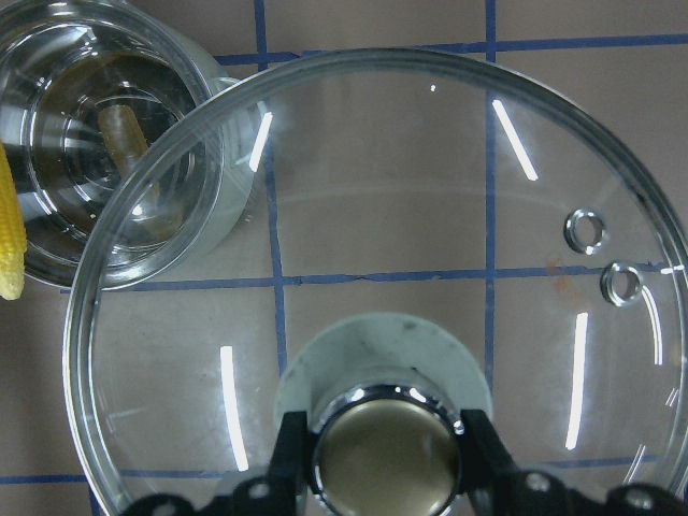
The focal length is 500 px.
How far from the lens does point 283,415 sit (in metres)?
0.15

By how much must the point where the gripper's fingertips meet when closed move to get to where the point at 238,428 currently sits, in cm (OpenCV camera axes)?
(-5.5, 1.0, 3.8)

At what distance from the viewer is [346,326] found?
15.1 centimetres

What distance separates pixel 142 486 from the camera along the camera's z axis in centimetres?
15.7

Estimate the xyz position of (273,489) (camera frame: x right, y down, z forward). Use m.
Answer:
(-0.016, 0.052, 0.111)

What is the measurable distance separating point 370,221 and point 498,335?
194mm

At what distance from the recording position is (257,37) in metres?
0.52

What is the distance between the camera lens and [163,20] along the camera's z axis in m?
0.52

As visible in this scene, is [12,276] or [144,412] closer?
[144,412]

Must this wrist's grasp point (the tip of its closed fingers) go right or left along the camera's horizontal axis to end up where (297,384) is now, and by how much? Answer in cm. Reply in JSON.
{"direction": "left", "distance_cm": 2.7}

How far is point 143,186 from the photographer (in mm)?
137

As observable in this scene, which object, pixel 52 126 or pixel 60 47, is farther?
pixel 52 126

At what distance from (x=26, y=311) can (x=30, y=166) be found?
0.19 m

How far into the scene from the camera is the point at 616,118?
523 mm

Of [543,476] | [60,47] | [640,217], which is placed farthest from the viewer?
[60,47]

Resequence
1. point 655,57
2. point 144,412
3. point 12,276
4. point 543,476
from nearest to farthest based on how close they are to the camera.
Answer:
point 543,476 → point 144,412 → point 12,276 → point 655,57

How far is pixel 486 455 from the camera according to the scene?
0.419ft

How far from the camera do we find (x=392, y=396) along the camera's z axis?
13.4cm

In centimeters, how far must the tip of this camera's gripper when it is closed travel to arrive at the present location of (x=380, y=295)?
40.2

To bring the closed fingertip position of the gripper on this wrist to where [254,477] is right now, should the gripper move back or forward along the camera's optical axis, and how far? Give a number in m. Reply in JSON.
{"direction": "back", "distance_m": 0.046}

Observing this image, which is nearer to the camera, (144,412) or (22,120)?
(144,412)

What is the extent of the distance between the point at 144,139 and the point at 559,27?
435 millimetres

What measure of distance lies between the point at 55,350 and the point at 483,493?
0.59m

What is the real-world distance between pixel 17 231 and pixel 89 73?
16.9 centimetres

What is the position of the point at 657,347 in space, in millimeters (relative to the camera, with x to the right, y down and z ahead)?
(114, 33, 183)

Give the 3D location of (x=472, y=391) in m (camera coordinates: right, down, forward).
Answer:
(0.038, 0.040, 0.150)
